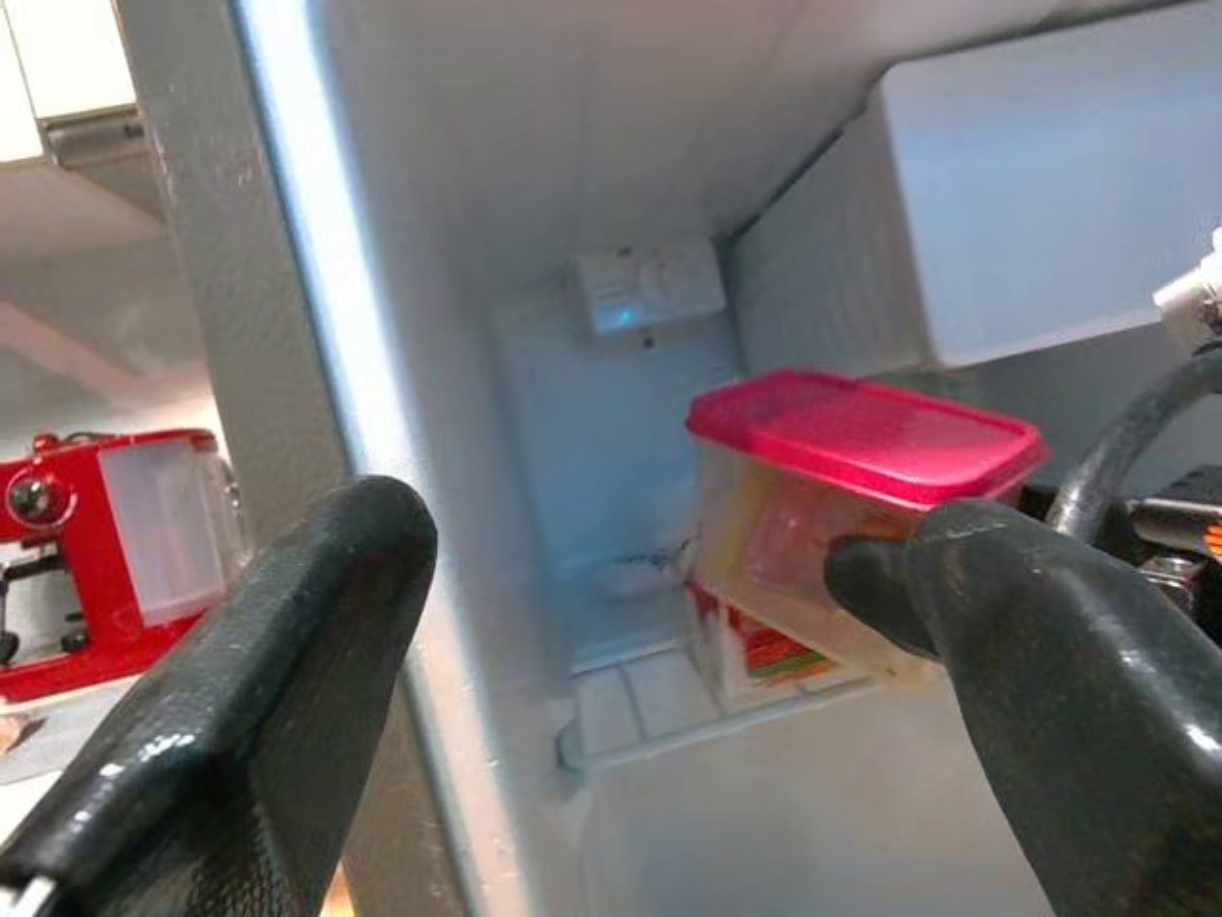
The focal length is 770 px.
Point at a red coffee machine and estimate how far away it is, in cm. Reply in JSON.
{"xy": [134, 514], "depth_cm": 83.2}
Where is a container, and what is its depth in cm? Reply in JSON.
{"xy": [812, 457], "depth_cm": 20.6}
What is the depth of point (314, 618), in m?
0.067
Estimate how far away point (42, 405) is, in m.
0.975
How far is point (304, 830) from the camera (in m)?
0.067
